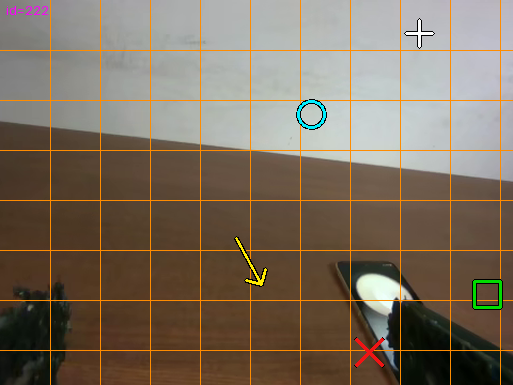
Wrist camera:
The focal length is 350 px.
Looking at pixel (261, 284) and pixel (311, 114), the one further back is pixel (311, 114).
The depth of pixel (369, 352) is 299 millimetres.
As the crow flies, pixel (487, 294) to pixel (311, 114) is 364 millimetres.
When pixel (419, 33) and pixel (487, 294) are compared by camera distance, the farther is pixel (419, 33).
